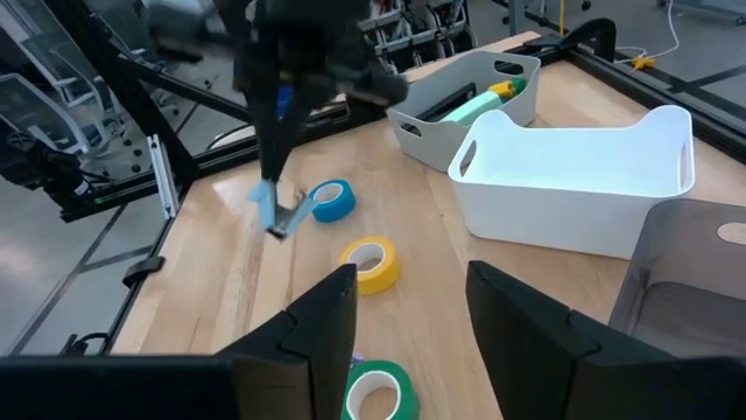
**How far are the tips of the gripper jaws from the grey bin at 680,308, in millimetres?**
293 millimetres

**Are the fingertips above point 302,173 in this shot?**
no

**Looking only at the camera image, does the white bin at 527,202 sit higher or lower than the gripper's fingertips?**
higher

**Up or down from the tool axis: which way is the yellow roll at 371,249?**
down

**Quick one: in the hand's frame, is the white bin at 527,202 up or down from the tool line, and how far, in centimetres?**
5 centimetres down

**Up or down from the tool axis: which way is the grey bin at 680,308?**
down

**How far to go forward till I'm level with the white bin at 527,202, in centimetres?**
22 centimetres

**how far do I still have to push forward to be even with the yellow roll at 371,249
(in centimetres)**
28 centimetres

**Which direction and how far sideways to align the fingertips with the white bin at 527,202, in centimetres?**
13 centimetres to the right

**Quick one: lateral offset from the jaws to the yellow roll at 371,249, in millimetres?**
16 millimetres to the left

